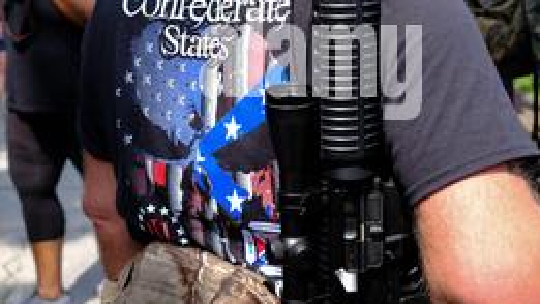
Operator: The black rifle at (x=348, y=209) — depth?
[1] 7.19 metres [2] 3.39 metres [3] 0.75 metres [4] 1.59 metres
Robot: [4] 1.59 metres
